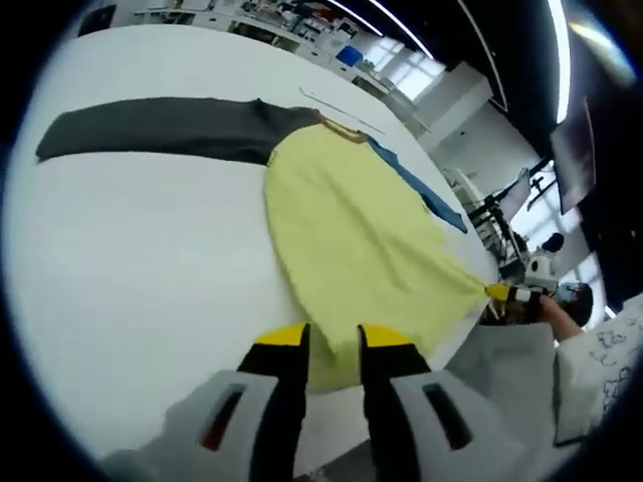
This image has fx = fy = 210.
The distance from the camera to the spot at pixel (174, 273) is 0.11 m.
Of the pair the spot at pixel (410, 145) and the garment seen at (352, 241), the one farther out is the spot at pixel (410, 145).
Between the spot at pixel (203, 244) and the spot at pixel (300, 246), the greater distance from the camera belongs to the spot at pixel (300, 246).
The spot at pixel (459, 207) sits 0.74 m from the camera.
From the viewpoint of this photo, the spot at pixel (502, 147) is 3.39 m away.
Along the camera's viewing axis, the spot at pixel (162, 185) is 0.13 m out.
